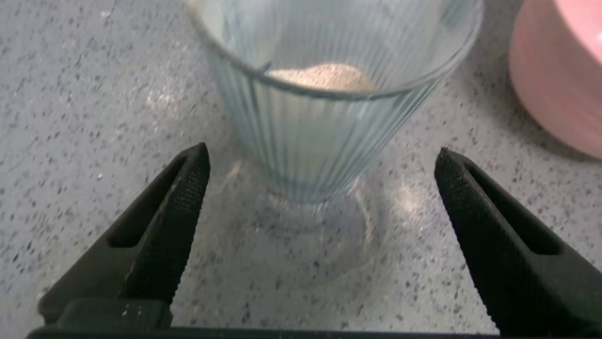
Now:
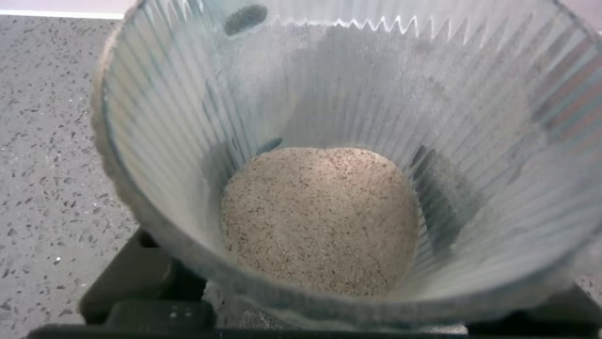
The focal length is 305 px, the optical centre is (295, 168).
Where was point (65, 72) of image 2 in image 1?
[48, 18]
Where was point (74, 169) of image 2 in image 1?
[89, 106]
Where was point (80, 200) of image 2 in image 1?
[103, 130]
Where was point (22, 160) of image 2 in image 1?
[37, 102]
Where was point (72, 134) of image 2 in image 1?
[77, 76]
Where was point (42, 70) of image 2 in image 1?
[23, 16]
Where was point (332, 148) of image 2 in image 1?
[310, 67]
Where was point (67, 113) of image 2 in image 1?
[65, 57]
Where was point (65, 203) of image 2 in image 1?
[90, 134]
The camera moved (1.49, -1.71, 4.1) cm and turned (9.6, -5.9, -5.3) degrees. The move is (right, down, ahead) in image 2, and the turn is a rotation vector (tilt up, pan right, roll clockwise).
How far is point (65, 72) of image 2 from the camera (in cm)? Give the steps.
Same point in image 1: (48, 18)
Lens distortion: small
Corrected for the turn = (48, 18) rotated by (-9.6, 5.9, 5.3) degrees = (120, 67)
Disparity in x = 120 - 65 = 55 px
Pixels from centre = 120 - 295 = -175 px
Depth = (focal length × move right - pixels from centre × move ahead) / disparity = (305 × 1.49 - (-175) × 4.1) / 55 = (454.45 - (-717.5)) / 55 = 1171.95 / 55 = 21.3 cm
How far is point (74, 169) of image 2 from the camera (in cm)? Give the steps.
Same point in image 1: (89, 106)
Lens distortion: small
Corrected for the turn = (89, 106) rotated by (-9.6, 5.9, 5.3) degrees = (140, 144)
Disparity in x = 140 - 74 = 66 px
Pixels from centre = 140 - 295 = -155 px
Depth = (focal length × move right - pixels from centre × move ahead) / disparity = (305 × 1.49 - (-155) × 4.1) / 66 = (454.45 - (-635.5)) / 66 = 1089.95 / 66 = 16.5 cm
